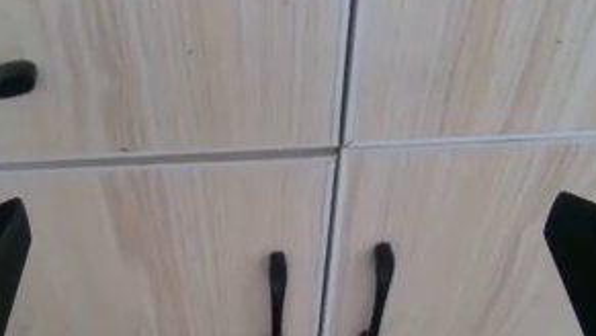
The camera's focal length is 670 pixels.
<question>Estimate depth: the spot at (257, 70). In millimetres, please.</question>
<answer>About 314 mm.</answer>
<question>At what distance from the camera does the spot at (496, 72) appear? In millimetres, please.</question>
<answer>About 342 mm.</answer>
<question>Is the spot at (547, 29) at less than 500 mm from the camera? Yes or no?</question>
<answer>Yes.</answer>
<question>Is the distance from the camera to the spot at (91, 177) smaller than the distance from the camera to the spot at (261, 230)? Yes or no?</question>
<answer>Yes.</answer>
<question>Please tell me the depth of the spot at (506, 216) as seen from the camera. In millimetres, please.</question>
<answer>About 429 mm.</answer>
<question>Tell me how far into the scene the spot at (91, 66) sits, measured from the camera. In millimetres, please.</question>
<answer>About 296 mm.</answer>
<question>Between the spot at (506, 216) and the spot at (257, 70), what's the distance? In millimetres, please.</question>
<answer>About 202 mm.</answer>
